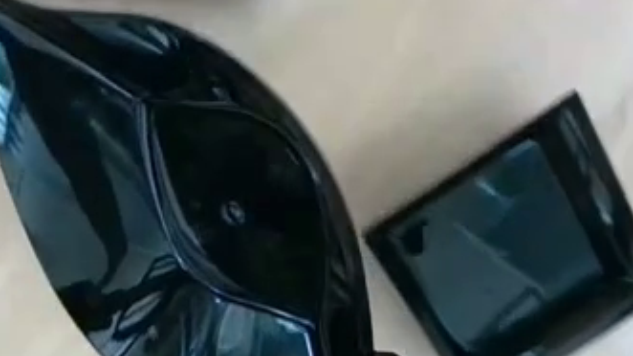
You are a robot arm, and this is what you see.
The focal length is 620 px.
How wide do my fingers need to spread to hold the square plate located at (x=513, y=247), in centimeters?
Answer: 6.5 centimeters.
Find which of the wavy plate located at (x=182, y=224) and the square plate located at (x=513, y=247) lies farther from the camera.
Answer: The square plate.
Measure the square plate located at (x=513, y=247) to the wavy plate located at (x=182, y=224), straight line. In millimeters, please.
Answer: 96 millimeters.
